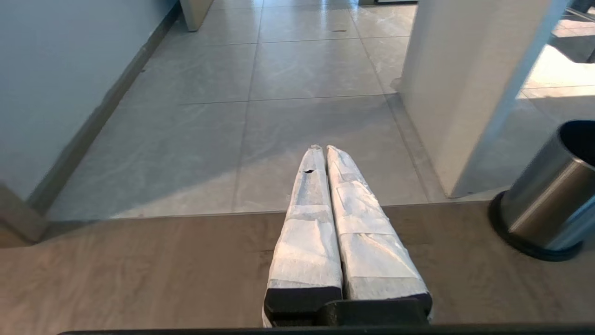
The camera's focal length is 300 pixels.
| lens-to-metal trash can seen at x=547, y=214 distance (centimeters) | 72.2 |
